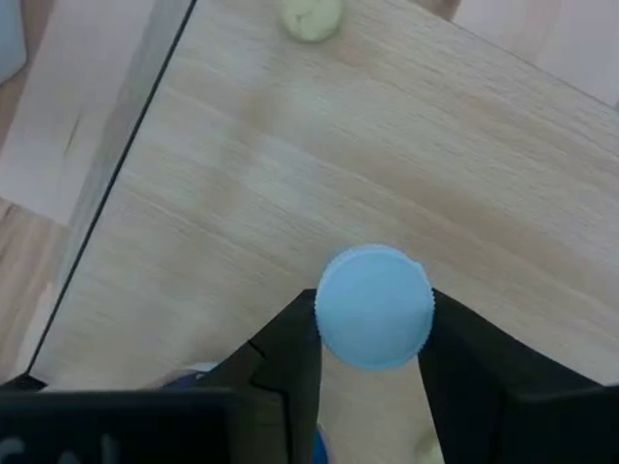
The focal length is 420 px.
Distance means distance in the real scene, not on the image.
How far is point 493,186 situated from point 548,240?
30mm

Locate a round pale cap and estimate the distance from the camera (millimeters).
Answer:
[374, 307], 89 millimeters

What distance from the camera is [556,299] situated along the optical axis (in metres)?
0.157

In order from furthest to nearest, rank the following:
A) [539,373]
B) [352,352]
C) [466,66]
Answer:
[466,66] > [352,352] > [539,373]

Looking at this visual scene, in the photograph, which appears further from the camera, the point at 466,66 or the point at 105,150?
the point at 105,150

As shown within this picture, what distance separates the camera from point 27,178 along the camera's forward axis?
0.214 metres

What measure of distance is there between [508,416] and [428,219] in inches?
4.12

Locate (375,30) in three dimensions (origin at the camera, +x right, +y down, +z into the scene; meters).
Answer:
(0.025, -0.074, 0.153)

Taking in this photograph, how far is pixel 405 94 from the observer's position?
0.154 m

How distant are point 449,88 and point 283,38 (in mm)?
64

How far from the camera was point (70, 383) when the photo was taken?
0.565 ft

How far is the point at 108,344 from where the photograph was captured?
0.170 m

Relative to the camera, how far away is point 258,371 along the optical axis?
0.064m

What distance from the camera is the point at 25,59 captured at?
0.207 metres

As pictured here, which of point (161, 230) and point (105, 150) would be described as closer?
point (161, 230)

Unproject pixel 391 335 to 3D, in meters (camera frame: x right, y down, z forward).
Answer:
(0.018, 0.022, 0.089)

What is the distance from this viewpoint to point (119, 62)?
206 millimetres

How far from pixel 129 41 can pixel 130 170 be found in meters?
0.082
